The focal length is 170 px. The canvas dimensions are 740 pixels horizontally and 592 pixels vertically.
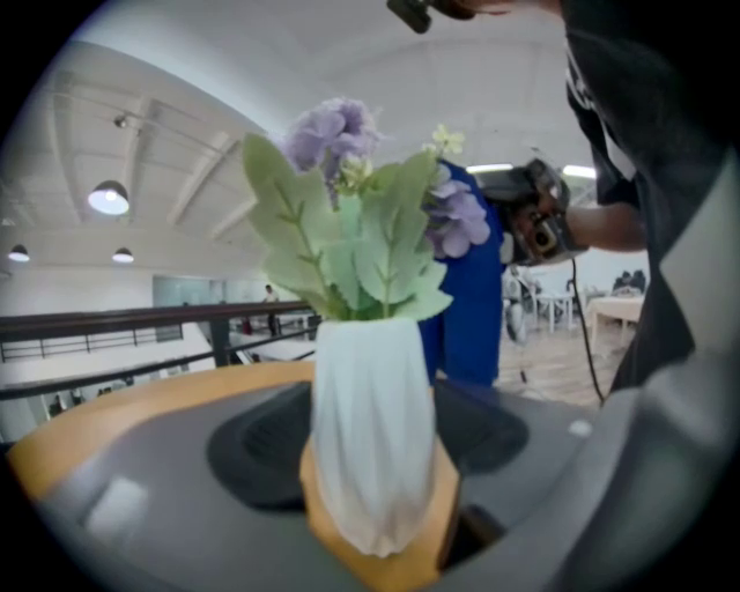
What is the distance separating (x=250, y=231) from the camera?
4.711m

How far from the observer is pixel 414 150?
2552 mm
